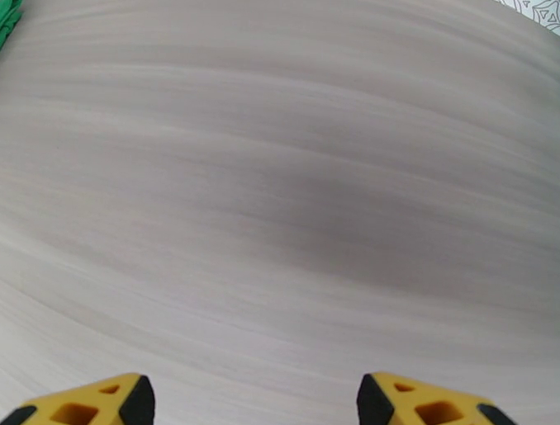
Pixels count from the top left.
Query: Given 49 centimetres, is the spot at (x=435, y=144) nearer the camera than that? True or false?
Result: True
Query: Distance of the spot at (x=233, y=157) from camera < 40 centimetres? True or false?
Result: True
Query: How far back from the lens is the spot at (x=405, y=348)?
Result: ~19.2 centimetres
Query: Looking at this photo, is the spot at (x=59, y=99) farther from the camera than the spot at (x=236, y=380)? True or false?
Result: True
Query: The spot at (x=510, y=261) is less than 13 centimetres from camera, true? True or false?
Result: False
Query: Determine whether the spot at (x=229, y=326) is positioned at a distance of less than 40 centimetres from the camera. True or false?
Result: True
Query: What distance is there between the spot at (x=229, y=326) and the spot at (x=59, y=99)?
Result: ~24.6 centimetres
